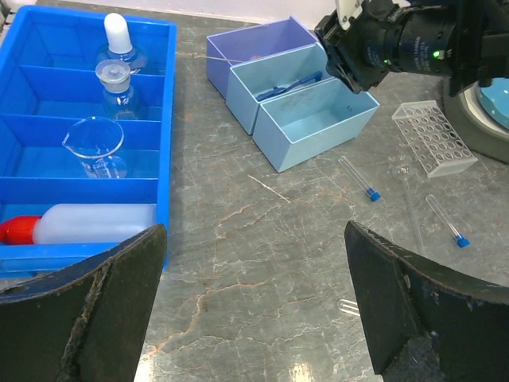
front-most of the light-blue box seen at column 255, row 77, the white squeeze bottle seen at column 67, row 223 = The white squeeze bottle.
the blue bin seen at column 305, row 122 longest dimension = 7.1 in.
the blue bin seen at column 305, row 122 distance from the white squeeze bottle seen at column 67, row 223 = 14.2 in.
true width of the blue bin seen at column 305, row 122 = 3.9 in.
